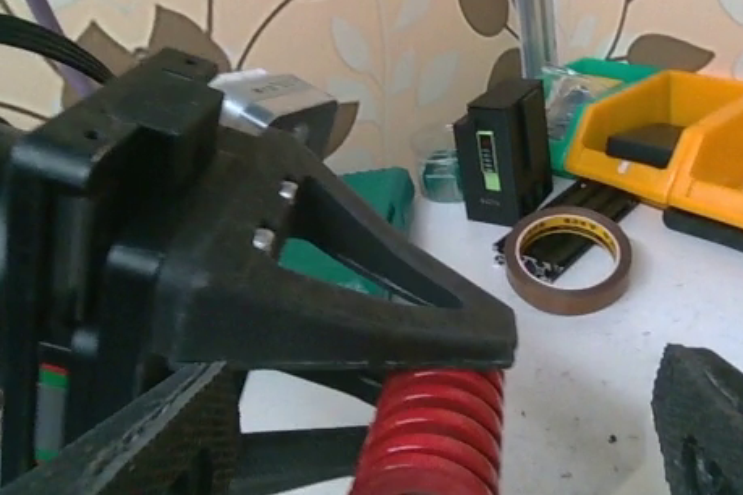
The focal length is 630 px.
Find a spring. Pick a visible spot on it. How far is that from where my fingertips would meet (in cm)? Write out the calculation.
Where the fingertips would meet: pixel (434, 385), depth ≈ 9.6 cm
Spring: pixel (424, 490), depth ≈ 12.6 cm
Forward = object depth - fingertip depth = 12.6 - 9.6 = 3.0 cm
Right of the fingertips ≈ -0.2 cm
Down from the fingertips ≈ 3.2 cm
Straight-line distance = √(forward² + right² + down²) = √(3.0² + (-0.2)² + 3.2²) = 4.4 cm
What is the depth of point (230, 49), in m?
0.60
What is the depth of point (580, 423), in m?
0.37
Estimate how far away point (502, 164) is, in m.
0.57
